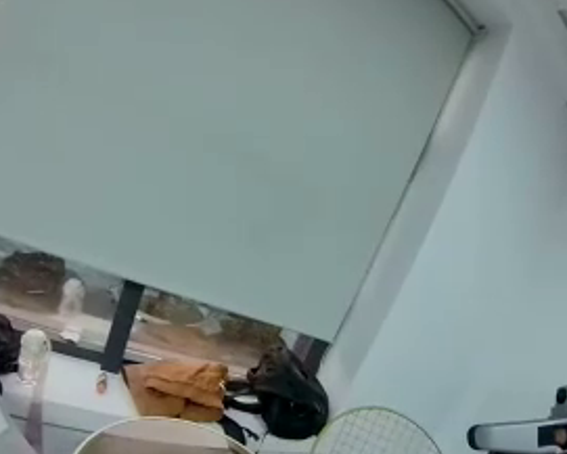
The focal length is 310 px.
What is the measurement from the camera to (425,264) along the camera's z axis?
1.29 metres

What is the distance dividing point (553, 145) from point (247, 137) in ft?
6.13

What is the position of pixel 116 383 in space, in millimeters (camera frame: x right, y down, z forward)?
(-637, 549, 1000)

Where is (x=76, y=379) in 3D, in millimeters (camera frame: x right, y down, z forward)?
(-748, 496, 921)

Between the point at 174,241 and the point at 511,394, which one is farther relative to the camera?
the point at 511,394

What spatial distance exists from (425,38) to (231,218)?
129.2 cm

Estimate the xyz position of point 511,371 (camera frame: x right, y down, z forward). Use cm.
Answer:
(135.4, 78.1, 145.4)

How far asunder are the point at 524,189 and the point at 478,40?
34.54 inches

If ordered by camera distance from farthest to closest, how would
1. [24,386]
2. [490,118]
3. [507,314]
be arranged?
[507,314], [490,118], [24,386]

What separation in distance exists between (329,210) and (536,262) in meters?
1.47

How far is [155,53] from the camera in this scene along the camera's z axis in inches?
39.46

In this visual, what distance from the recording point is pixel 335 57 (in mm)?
1267

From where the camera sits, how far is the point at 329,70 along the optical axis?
126.1 cm

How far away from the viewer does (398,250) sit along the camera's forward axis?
136.4cm

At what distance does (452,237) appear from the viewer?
4.388 feet

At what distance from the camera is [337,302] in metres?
1.38

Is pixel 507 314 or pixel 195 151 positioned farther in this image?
pixel 507 314

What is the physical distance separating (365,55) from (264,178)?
0.70 meters

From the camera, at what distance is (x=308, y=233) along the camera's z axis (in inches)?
50.82

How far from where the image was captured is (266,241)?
122.0 cm

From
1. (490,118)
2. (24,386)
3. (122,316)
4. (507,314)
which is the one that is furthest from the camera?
(507,314)

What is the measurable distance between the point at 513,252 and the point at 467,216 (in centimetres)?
51.6

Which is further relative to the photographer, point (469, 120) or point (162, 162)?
point (469, 120)
